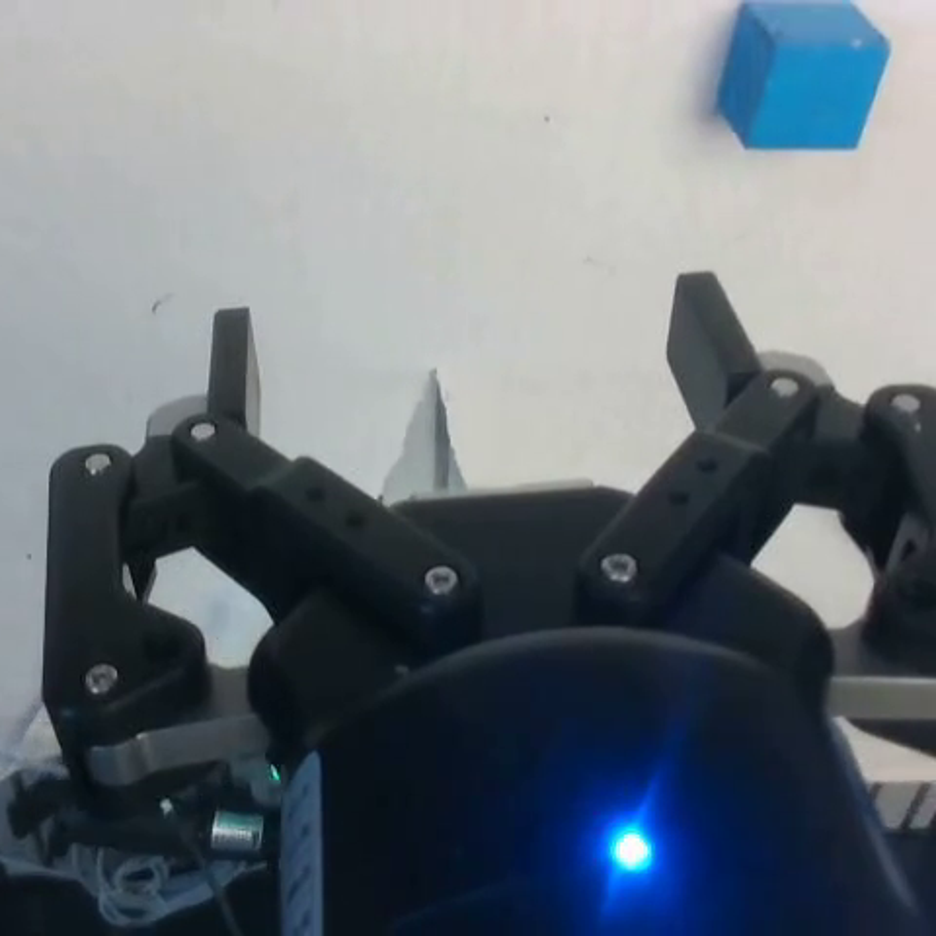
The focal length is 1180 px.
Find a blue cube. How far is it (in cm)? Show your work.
Location: (804, 73)
Opposite edges: (718, 75), (884, 75)
Size in pixels = 884 - 718 = 166 px
Physical size: about 7.3 cm
Distance from the camera = focal length * physical size / size in pixels = 1180 * 7.3 / 166 = 51.9 cm
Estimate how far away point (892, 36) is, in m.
0.55
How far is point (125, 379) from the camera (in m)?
0.66
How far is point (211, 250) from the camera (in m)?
0.61
